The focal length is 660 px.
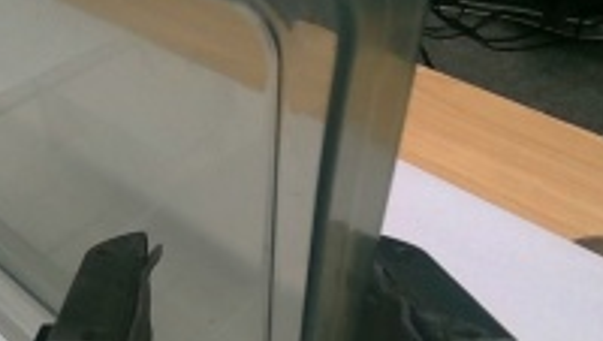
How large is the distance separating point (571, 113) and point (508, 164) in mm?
1241

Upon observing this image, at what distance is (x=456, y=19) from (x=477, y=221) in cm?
158.5

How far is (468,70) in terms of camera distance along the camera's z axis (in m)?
1.588

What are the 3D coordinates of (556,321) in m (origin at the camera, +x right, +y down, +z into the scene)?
(0.085, 0.052, 0.234)

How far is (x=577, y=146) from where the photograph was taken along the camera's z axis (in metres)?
0.338

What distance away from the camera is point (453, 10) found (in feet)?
5.928

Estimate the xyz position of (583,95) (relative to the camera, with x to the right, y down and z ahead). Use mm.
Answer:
(585, -152, 1530)

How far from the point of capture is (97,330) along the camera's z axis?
7.1cm

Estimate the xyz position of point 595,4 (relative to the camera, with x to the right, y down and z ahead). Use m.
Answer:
(0.675, -0.380, 1.722)

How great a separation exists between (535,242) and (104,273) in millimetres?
210

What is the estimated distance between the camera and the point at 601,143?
34.1cm

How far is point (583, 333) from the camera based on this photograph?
230 mm

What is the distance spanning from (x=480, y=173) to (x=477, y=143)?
0.023 m

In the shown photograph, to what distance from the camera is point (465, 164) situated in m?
0.325

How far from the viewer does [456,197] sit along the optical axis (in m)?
0.277

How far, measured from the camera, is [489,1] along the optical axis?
72.01 inches
